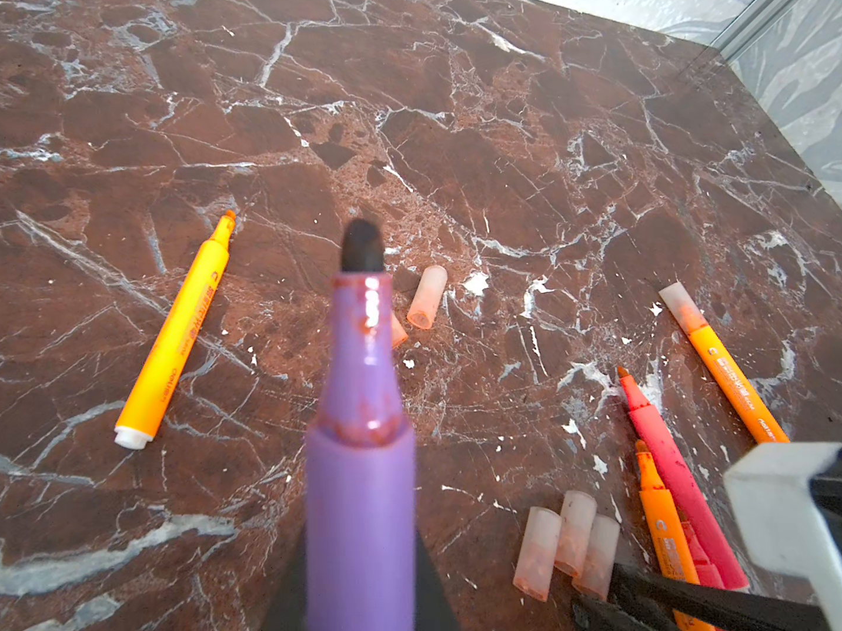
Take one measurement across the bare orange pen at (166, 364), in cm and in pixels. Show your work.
Actual size ~ 12.0 cm
Edge pixels: (127, 448), (236, 217)
Size in the image = sqrt((236 - 127)**2 + (448 - 217)**2) = 255 px
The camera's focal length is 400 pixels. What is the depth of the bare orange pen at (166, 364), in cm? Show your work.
Depth = focal length * actual size / size in the image = 400 * 12.0 / 255 = 18.8 cm
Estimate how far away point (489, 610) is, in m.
0.184
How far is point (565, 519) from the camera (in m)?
0.207
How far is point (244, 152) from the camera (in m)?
0.258
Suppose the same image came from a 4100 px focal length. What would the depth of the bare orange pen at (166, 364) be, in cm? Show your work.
Depth = focal length * actual size / size in the image = 4100 * 12.0 / 255 = 192.9 cm
